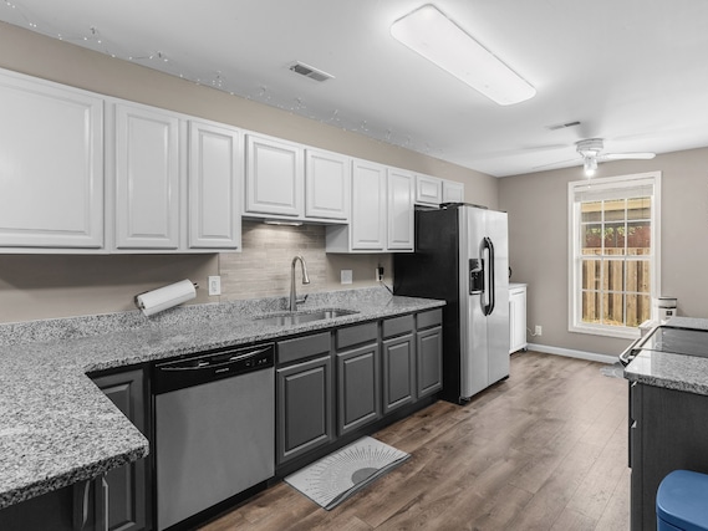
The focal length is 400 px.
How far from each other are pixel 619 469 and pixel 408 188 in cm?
268

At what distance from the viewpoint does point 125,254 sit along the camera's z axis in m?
2.36

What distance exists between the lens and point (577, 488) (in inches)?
90.7

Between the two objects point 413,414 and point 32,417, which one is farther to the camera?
point 413,414

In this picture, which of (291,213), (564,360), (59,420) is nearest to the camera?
(59,420)

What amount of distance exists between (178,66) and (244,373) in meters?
1.89

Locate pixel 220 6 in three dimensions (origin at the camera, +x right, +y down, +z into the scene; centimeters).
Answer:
(-62, -121, 190)

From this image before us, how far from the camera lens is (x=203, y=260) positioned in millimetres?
2721

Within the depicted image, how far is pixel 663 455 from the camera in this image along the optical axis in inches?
53.8

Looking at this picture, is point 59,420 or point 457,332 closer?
point 59,420

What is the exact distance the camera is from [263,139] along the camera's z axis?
2.67 m

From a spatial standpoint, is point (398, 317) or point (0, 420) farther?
point (398, 317)

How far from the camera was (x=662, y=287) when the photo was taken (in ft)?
14.5

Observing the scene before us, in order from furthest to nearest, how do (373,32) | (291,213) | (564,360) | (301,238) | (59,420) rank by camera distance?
(564,360) > (301,238) > (291,213) > (373,32) > (59,420)

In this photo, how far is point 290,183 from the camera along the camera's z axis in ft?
9.28

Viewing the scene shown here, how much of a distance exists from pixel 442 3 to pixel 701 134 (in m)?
3.47

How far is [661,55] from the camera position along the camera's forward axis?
7.45 ft

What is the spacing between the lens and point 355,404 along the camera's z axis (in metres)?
2.84

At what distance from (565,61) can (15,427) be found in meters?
3.00

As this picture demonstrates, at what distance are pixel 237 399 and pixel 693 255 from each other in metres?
4.82

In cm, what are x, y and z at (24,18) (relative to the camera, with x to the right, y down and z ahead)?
(-159, -120, 199)

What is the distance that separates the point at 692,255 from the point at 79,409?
5.41 metres

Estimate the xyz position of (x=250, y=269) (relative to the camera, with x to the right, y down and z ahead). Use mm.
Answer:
(-757, 28, 2986)
